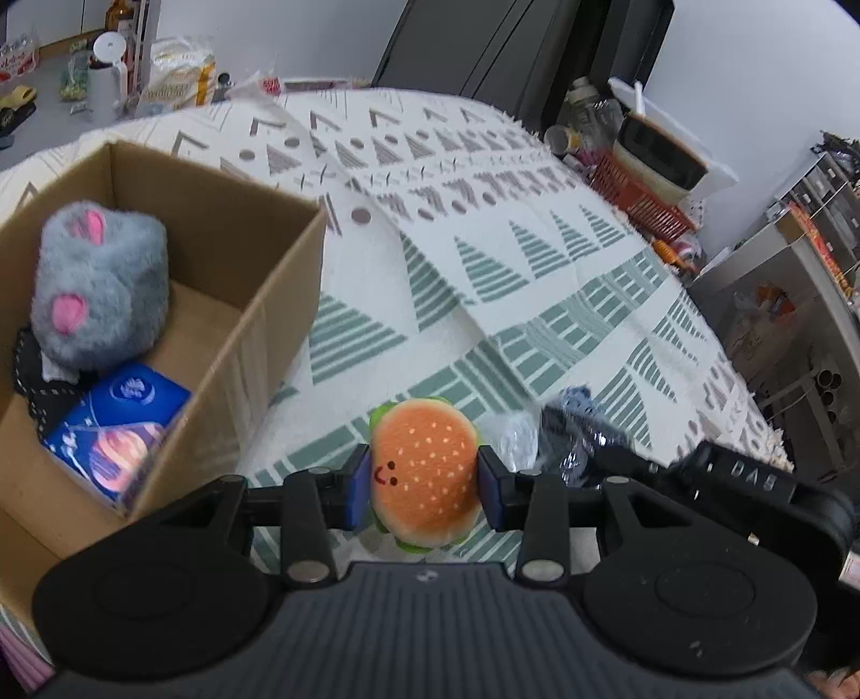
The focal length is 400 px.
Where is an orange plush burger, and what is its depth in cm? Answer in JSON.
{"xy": [425, 501], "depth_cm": 12.6}
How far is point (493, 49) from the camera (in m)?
0.962
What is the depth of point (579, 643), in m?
0.042
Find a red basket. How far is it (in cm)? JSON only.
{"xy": [613, 183], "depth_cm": 52.7}
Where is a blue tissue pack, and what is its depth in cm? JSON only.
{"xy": [108, 437], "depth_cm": 13.0}
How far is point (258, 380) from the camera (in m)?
0.151
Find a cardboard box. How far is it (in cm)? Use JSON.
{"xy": [243, 243], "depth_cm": 18.6}
